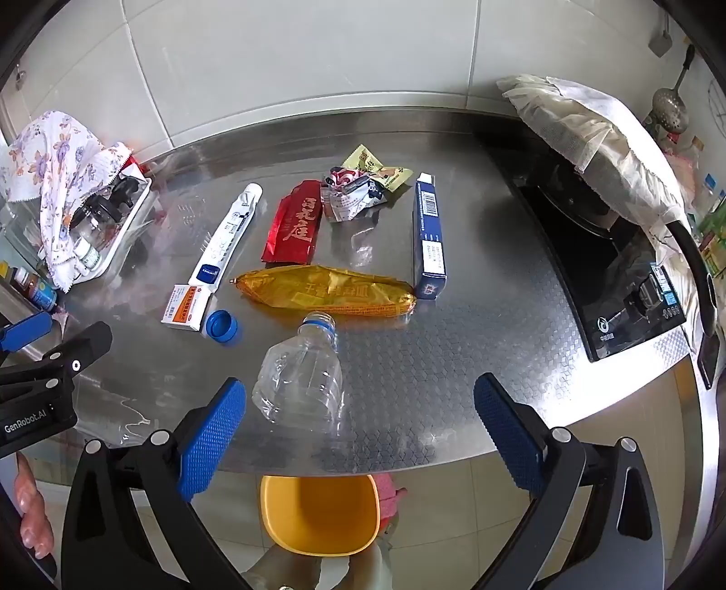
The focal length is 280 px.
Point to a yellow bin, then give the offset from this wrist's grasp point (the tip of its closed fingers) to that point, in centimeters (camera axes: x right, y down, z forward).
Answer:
(320, 515), offset (-10.7, 50.9, 41.2)

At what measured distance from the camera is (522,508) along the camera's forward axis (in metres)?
0.707

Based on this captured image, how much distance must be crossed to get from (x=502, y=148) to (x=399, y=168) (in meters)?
0.263

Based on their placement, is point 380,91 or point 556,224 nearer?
point 556,224

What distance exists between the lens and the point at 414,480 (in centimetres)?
82.0

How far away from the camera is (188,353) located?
0.254 meters

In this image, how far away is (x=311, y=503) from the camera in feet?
1.840

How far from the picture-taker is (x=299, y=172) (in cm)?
39.6

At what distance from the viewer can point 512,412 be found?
0.258ft

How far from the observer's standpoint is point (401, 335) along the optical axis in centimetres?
25.8

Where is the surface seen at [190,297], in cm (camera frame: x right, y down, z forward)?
(-19.2, -0.2, 26.8)

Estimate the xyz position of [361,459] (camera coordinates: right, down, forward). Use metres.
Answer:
(-0.001, 0.132, 0.204)

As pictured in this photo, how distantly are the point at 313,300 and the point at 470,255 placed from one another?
0.183 metres

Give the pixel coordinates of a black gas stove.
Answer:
(626, 272)

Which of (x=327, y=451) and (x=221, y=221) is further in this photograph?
(x=221, y=221)

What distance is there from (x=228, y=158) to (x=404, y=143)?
336 millimetres

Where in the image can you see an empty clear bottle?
(302,377)

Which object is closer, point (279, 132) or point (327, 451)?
point (327, 451)

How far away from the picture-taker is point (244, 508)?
2.504 feet

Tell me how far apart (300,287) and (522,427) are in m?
0.241
